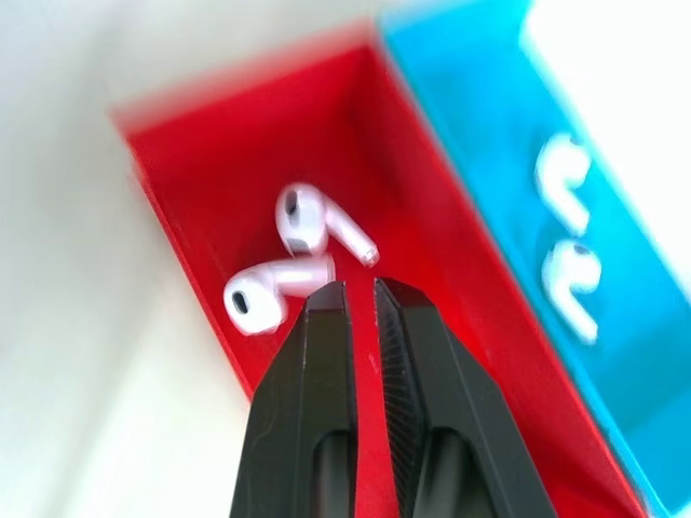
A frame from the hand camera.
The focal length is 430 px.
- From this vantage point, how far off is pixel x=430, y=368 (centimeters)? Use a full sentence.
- Along the camera's viewing axis, pixel x=430, y=368 is 6.3 cm out.
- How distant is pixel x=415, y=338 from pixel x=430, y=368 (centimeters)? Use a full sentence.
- The distance from pixel x=430, y=368 to pixel x=415, y=338 is 0.6 cm.
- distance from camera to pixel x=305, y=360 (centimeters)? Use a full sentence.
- The z-distance from the camera to pixel x=305, y=360 is 6.4 cm.
